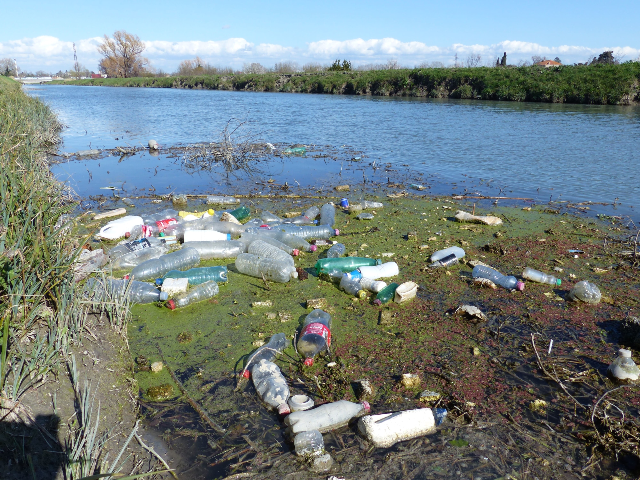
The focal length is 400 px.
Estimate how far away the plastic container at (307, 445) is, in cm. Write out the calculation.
Opposite edges: (293, 442), (324, 443)
True span: about 16.0 cm
Apparent span = sqrt((324 - 293)^2 + (443 - 442)^2) = 31 px
Depth = focal length * true span / apparent span = 400 * 16.0 / 31 = 206.5 cm
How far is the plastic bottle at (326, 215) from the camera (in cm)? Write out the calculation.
Opposite edges: (331, 203), (331, 227)
True span: about 34.3 cm
Apparent span = 227 - 203 = 24 px
Depth = focal length * true span / apparent span = 400 * 34.3 / 24 = 571.7 cm
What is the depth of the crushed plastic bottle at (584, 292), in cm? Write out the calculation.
Opposite edges: (570, 290), (601, 295)
True span: about 29.1 cm
Apparent span = sqrt((601 - 570)^2 + (295 - 290)^2) = 31 px
Depth = focal length * true span / apparent span = 400 * 29.1 / 31 = 375.5 cm
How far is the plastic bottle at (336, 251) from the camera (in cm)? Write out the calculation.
Opposite edges: (326, 252), (345, 252)
True span: about 21.2 cm
Apparent span = 345 - 326 = 19 px
Depth = focal length * true span / apparent span = 400 * 21.2 / 19 = 446.3 cm
